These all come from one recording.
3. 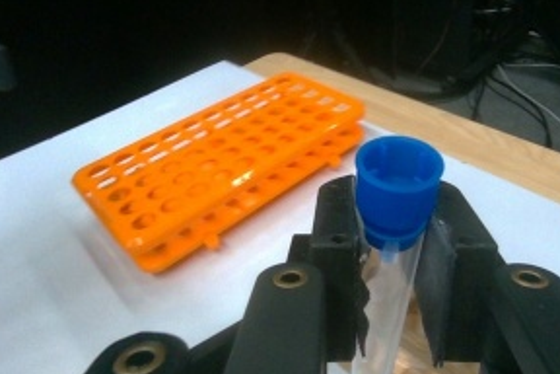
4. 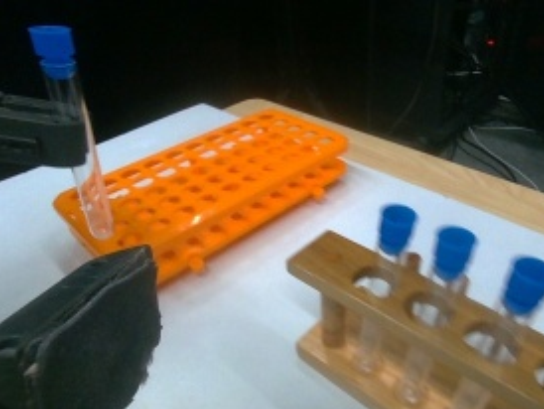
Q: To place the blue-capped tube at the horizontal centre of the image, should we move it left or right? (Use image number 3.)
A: left
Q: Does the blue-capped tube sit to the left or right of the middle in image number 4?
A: left
